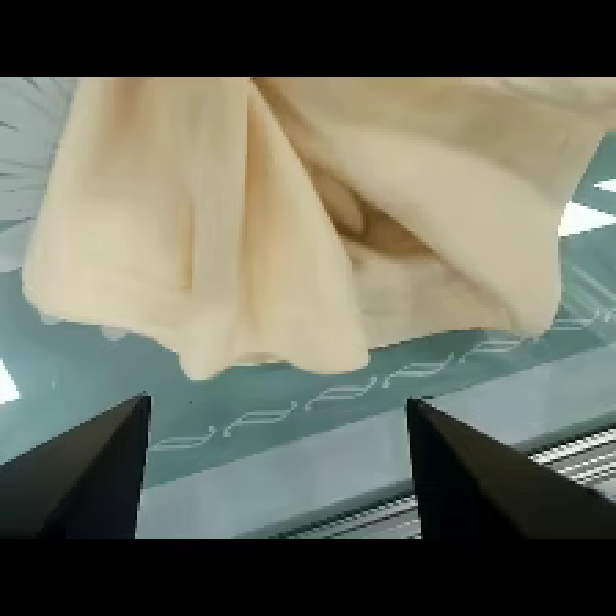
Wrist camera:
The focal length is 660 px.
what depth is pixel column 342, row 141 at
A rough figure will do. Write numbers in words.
Twenty-one centimetres.
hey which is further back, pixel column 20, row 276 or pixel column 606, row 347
Pixel column 606, row 347.
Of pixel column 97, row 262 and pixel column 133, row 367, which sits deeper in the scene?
Pixel column 133, row 367.
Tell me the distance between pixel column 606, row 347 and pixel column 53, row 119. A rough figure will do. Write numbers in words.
Twenty-five centimetres.
